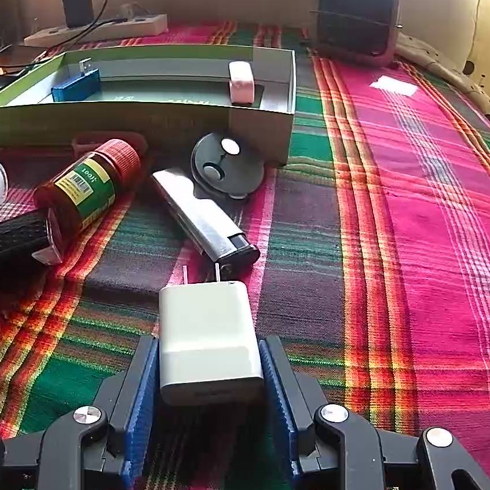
(1) Leaving out the nearer of the white charger and the black round disc to the camera, is the white charger the one left?
Solution: no
(2) If the gripper traveled in a straight line from the camera to each object, which trip would be longer, the silver lighter or the white charger?
Solution: the silver lighter
